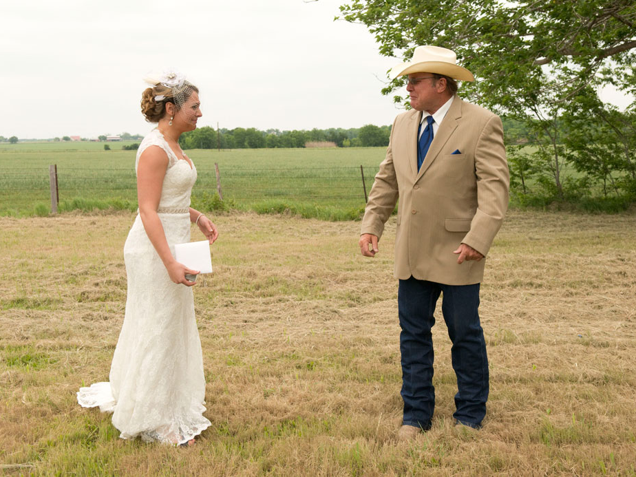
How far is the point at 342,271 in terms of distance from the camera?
8.21m

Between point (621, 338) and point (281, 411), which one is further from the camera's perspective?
point (621, 338)

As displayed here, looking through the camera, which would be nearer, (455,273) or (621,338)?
(455,273)

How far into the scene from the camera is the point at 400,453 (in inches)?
130

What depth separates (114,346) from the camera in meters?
5.31

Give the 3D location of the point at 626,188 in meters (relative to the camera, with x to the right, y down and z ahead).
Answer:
(7.52, -1.22, 15.25)

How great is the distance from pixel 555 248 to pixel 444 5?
549 centimetres

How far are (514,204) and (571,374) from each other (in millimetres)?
12640

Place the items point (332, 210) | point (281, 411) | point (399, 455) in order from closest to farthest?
point (399, 455) < point (281, 411) < point (332, 210)

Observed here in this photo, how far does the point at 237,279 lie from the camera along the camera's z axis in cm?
775

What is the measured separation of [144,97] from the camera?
3.41 m

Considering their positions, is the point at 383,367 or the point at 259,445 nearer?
the point at 259,445

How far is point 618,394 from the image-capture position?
4068 mm

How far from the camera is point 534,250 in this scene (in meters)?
9.67

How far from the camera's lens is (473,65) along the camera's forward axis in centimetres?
1164

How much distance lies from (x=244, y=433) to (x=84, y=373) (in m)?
1.67

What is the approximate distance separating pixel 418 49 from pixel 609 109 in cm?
1388

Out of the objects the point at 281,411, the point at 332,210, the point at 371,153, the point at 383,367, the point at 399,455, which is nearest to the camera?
the point at 399,455

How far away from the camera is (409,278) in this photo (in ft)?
11.8

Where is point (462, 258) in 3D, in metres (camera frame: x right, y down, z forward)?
(0.76, 0.10, 3.27)

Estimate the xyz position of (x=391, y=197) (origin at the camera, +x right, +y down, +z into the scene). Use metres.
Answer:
(0.45, -0.25, 3.87)

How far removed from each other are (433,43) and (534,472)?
10676mm

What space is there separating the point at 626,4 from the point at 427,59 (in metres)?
9.81
